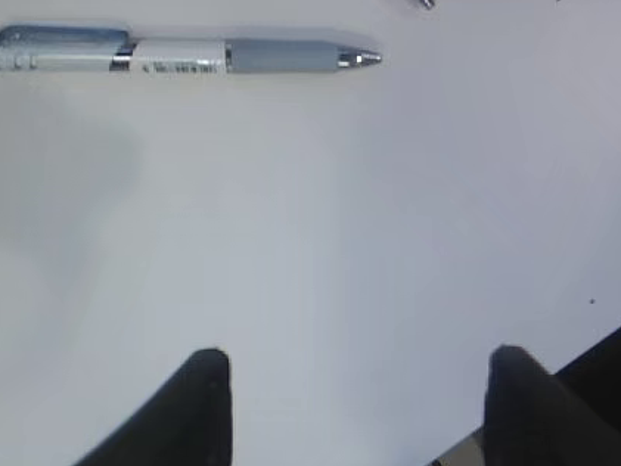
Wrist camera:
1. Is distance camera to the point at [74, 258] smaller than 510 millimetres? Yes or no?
yes
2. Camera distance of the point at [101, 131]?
273 millimetres
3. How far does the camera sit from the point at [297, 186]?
282 millimetres
